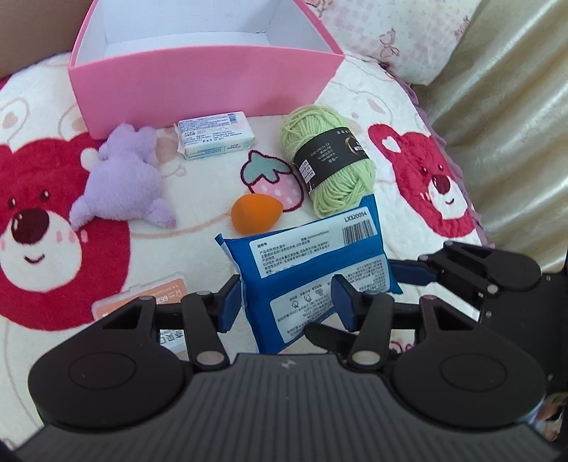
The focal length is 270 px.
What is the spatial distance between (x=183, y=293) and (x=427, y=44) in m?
0.664

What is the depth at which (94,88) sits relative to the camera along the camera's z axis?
0.167 meters

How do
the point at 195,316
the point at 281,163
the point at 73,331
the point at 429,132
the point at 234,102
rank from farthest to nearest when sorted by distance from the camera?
the point at 429,132, the point at 281,163, the point at 234,102, the point at 73,331, the point at 195,316

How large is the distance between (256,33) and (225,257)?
38.7 cm

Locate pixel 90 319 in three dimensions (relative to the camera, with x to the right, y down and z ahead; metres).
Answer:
(-0.170, 0.087, 0.170)

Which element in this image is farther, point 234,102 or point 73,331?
point 234,102

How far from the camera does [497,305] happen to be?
4.32 inches

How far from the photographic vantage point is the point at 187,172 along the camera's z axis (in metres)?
0.261

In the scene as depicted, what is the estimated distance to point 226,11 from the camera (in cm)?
31.4

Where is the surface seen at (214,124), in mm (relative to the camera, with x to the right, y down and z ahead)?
(-78, -103, 270)

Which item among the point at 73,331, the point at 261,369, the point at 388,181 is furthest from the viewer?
the point at 388,181

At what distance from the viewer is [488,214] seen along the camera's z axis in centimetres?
56.6

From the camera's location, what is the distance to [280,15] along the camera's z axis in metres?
0.334

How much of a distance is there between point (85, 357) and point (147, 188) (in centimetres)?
18.9

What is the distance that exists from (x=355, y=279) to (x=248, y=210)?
11.3 centimetres

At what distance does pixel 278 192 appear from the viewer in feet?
0.942

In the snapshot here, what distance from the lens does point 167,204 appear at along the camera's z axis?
0.229 metres

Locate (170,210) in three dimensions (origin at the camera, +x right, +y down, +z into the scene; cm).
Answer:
(-10.7, -0.8, 22.8)

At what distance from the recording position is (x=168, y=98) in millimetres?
224

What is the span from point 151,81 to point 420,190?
1.249ft

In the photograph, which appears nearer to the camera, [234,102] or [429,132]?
[234,102]

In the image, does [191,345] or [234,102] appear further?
[234,102]

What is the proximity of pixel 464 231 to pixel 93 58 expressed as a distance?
1.944ft
